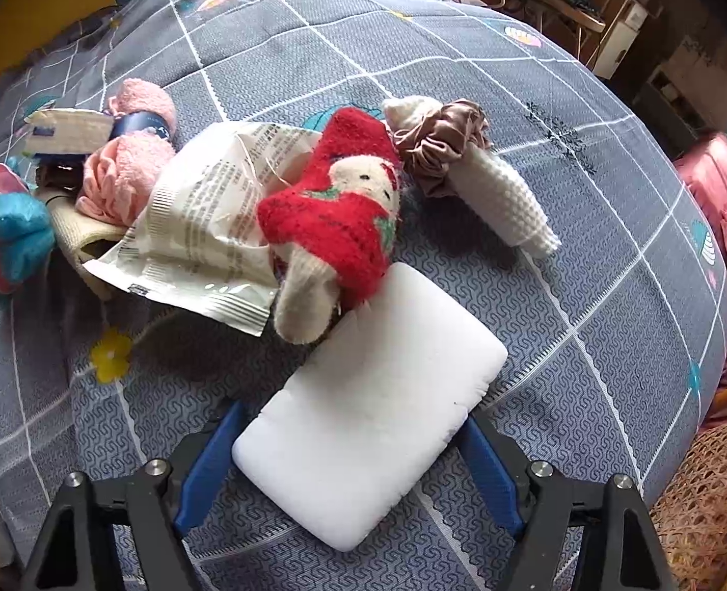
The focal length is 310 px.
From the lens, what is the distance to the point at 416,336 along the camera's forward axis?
103mm

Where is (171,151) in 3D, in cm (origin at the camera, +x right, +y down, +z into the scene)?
(-10.3, -8.2, 13.6)

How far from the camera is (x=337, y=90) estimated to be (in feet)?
0.587

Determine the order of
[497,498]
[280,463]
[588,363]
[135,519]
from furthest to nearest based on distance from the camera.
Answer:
[588,363] > [280,463] > [497,498] > [135,519]

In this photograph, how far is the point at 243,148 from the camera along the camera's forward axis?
0.114 metres

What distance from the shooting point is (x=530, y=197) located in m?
0.127

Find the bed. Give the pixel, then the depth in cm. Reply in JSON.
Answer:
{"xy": [605, 268], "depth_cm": 14.6}

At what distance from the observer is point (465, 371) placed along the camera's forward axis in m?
0.099

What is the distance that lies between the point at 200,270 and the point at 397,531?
0.410ft

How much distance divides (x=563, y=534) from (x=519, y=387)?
0.081 meters

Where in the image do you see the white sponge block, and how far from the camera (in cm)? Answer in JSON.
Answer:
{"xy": [376, 421], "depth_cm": 9.3}

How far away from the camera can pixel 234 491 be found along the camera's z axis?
100mm

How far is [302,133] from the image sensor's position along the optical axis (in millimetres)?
135

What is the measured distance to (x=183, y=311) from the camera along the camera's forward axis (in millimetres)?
125

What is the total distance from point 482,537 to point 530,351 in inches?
3.35

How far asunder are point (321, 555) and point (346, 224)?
0.123m

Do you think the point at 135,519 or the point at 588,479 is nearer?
the point at 135,519

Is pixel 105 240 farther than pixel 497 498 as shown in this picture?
Yes

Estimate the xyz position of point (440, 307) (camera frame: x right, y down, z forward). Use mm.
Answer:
(27, 4, 107)
